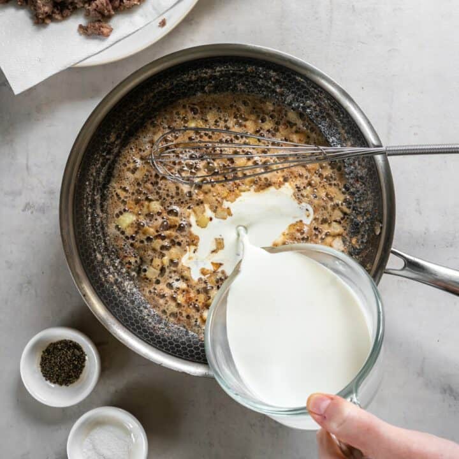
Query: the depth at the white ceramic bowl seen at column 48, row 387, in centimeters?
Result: Roughly 80.5 cm
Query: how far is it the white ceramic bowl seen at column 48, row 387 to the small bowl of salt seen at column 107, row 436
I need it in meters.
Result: Roughly 0.072 m
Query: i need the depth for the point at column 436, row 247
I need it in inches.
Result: Roughly 31.6 in
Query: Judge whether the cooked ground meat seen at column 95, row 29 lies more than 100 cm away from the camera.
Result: No
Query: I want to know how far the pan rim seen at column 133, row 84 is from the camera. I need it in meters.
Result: Roughly 0.733 m
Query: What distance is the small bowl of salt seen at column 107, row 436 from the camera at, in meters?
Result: Roughly 0.803 m
